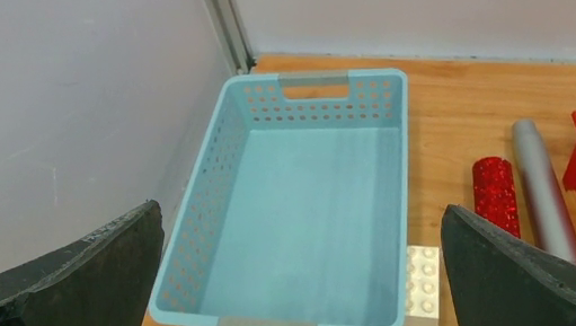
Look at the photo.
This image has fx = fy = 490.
please estimate depth for the surface at (560, 70)
A. 1287 millimeters B. 589 millimeters C. 270 millimeters D. 123 millimeters
Answer:
B
Tell me: the surface at (440, 147) or the surface at (484, 293), which is nearer the camera?
A. the surface at (484, 293) B. the surface at (440, 147)
Answer:
A
What's the extra depth of the surface at (259, 27) beyond the surface at (60, 152)?
A. 140 millimeters B. 265 millimeters
Answer:
B
Of the surface at (248, 209) and the surface at (40, 90), which is a longer way from the camera?
A. the surface at (248, 209) B. the surface at (40, 90)
Answer:
A
The surface at (259, 27) from the surface at (248, 209), distance?
A. 295 millimeters B. 2344 millimeters C. 1175 millimeters D. 589 millimeters
Answer:
A
